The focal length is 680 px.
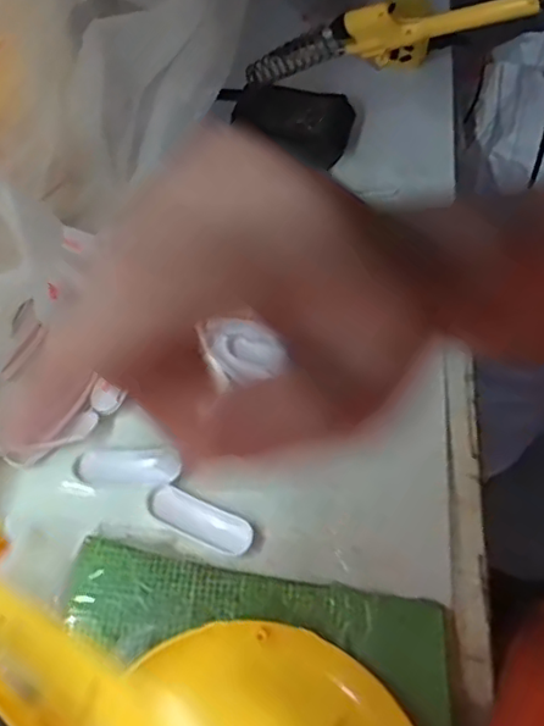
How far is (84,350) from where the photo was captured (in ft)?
1.624

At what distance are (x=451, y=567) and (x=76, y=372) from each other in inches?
11.04

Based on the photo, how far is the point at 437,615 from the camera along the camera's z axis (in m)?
0.428

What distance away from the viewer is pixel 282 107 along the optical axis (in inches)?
23.85

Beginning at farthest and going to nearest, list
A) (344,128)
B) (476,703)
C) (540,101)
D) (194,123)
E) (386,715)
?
(540,101)
(344,128)
(194,123)
(476,703)
(386,715)

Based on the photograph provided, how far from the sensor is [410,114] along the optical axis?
65.0 centimetres

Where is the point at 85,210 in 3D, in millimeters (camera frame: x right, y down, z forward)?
(-142, -117, 503)

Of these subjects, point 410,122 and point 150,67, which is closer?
point 150,67

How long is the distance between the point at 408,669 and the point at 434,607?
0.134 feet

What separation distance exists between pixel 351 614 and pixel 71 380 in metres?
0.241

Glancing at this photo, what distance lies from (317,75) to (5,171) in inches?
12.92

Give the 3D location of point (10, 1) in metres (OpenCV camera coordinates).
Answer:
(-0.102, -0.141, 0.244)

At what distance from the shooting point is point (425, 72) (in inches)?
26.24

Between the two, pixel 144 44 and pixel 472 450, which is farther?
pixel 472 450

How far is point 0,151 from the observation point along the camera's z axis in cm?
47.4

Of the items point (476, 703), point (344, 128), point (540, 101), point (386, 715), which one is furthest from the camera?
point (540, 101)

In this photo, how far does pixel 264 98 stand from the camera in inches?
24.13

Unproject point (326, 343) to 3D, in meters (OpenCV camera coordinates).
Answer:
(0.013, -0.005, 0.164)

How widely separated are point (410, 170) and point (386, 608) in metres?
0.389

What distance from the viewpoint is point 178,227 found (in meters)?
0.517

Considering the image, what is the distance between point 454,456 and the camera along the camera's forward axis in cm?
47.9

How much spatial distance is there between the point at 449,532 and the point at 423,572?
0.031 m

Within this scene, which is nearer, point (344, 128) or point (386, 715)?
point (386, 715)
